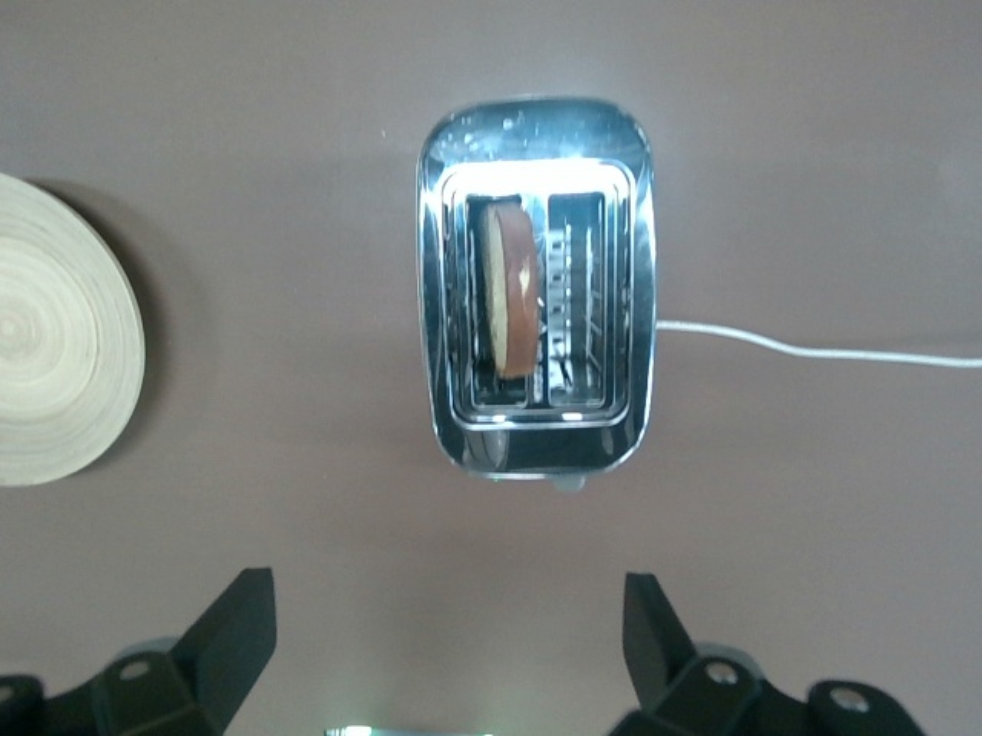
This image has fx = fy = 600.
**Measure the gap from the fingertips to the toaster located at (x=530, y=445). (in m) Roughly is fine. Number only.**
0.25

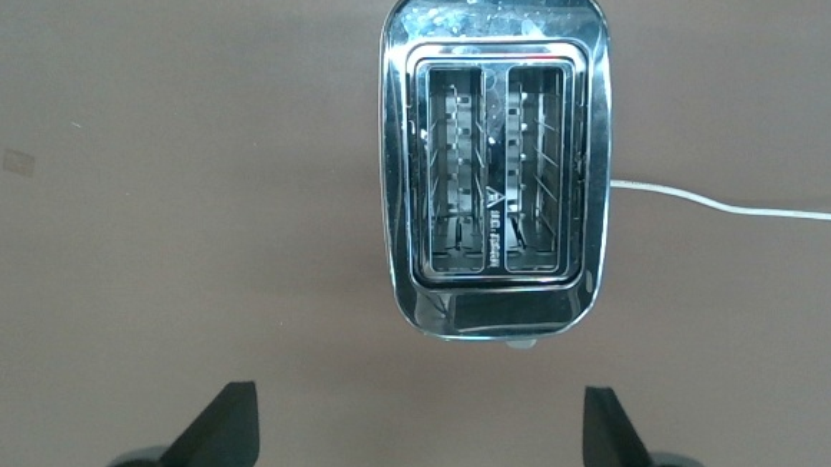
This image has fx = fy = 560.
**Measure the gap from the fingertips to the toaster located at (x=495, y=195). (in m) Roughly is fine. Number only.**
0.23

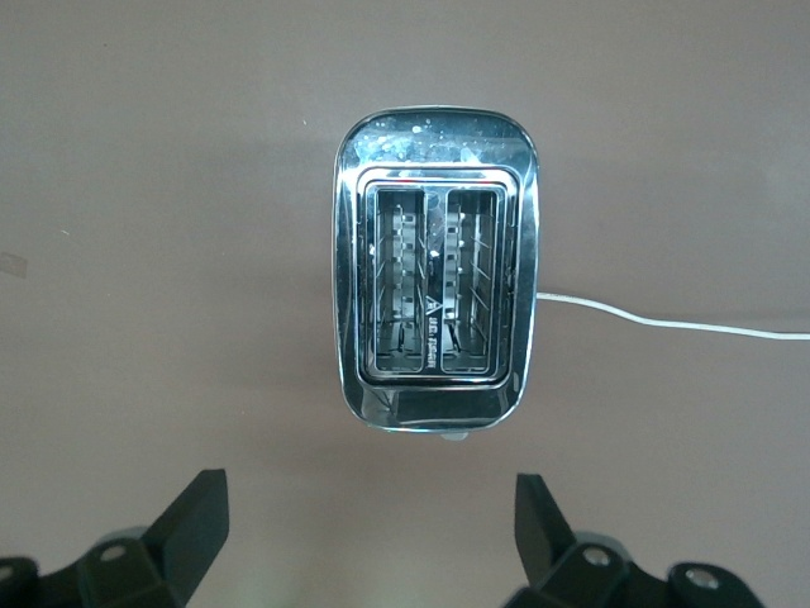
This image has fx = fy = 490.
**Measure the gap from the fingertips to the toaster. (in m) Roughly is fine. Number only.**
0.22

